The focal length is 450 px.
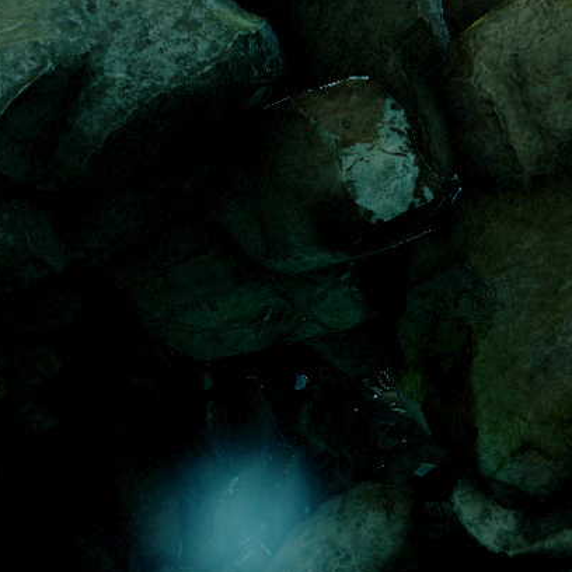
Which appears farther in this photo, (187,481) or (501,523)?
(187,481)

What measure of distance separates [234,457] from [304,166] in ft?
55.1

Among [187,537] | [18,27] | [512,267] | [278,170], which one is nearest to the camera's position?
[18,27]

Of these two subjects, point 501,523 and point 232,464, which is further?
point 232,464

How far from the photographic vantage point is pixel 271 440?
2187 cm

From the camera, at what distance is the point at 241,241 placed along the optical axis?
1073 centimetres

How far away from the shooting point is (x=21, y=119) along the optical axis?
264 inches

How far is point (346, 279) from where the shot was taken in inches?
417

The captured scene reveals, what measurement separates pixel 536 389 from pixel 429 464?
52.6 feet

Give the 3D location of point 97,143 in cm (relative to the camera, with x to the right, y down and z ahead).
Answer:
(-301, -223, 737)

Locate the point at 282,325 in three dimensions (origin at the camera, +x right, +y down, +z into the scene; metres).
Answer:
(-0.10, 1.16, 12.38)

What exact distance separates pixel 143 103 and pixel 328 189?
3.31 m

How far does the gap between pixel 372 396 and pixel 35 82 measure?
28.1 metres

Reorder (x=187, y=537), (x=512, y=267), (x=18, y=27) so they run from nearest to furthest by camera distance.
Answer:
(x=18, y=27) → (x=512, y=267) → (x=187, y=537)

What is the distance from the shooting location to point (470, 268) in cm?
856

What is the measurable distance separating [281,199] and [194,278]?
12.7 feet

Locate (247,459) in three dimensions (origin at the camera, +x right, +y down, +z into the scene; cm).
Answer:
(-187, 845, 2106)

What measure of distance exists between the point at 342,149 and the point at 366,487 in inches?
409

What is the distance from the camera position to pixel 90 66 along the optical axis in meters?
7.07

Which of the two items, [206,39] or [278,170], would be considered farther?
[278,170]

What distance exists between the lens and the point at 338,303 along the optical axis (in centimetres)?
1111

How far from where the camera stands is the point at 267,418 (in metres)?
21.8

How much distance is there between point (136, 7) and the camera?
7.12 metres
